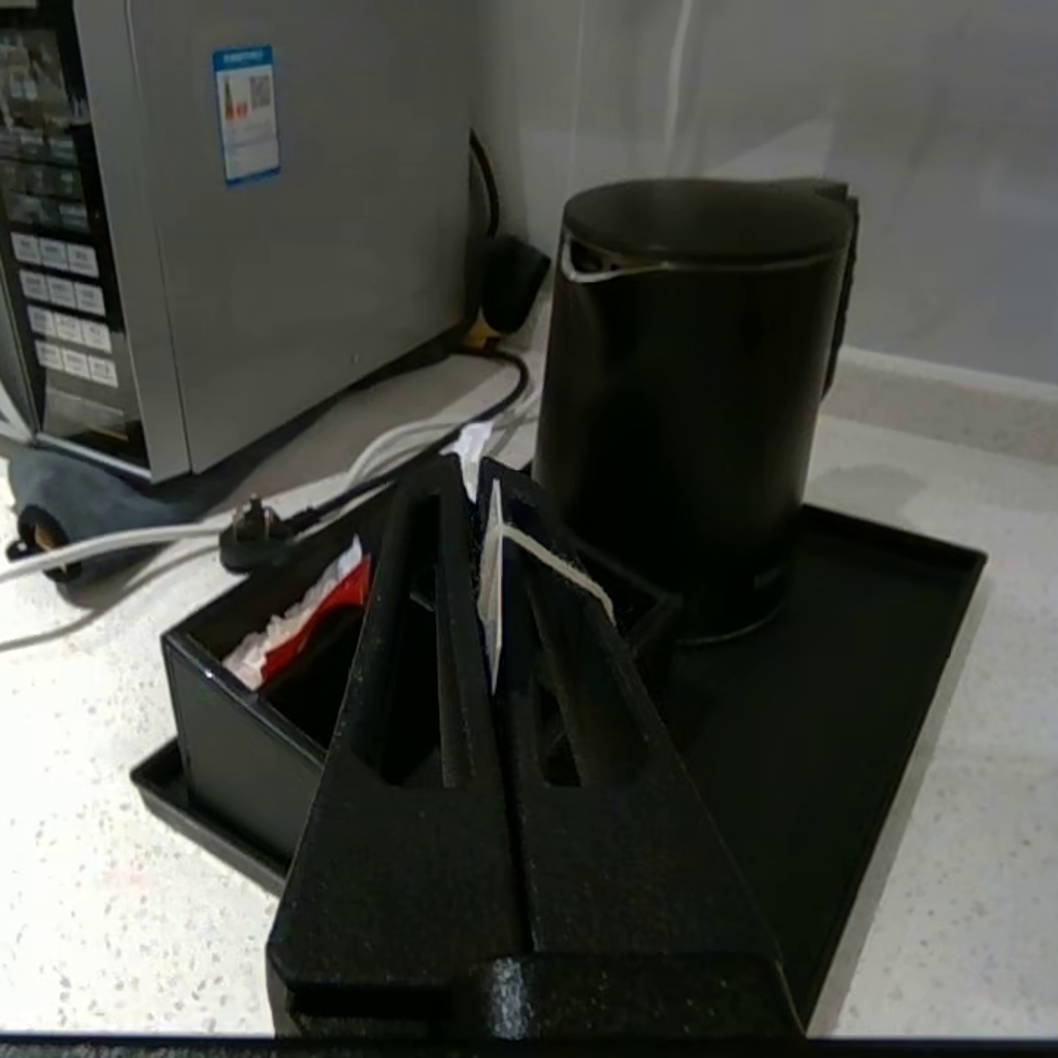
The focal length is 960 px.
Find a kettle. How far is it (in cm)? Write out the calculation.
Location: (695, 398)
Edge pixels: (544, 382), (815, 415)
Size in the image = sqrt((815 - 544)^2 + (415 - 382)^2) = 273 px
Actual size: about 11.5 cm
Depth = focal length * actual size / size in the image = 960 * 11.5 / 273 = 40.4 cm
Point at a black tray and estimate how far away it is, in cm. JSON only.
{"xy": [900, 691], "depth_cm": 40.7}
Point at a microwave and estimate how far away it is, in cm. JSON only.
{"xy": [268, 222], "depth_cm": 53.2}
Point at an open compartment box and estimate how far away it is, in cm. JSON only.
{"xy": [268, 707], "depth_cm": 30.3}
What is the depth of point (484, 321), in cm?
75.4
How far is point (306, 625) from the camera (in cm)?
32.6
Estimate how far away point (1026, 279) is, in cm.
55.6
